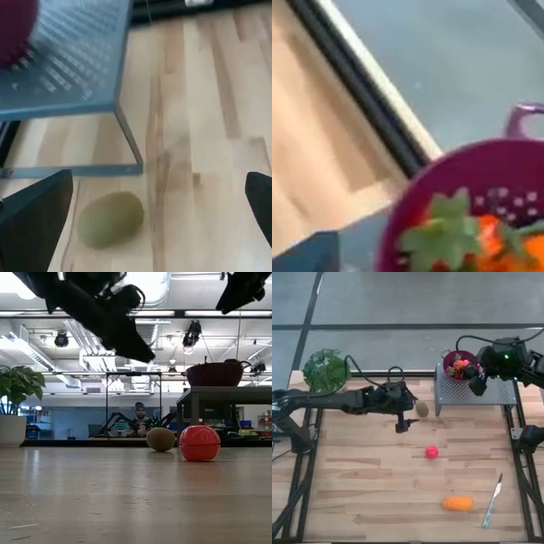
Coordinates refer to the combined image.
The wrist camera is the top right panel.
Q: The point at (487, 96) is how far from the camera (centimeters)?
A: The distance from the camera to the point at (487, 96) is 171.4 cm.
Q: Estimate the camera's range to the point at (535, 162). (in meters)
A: The distance from the camera to the point at (535, 162) is 0.291 m.
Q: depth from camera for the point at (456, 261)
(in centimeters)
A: The distance from the camera to the point at (456, 261) is 24.7 cm.
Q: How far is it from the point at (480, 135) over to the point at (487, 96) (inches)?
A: From the point at (480, 135) to the point at (487, 96) it is 5.6 in.
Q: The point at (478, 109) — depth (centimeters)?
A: The point at (478, 109) has a depth from the camera of 167.9 cm.
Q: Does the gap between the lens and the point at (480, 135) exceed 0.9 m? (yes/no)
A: yes
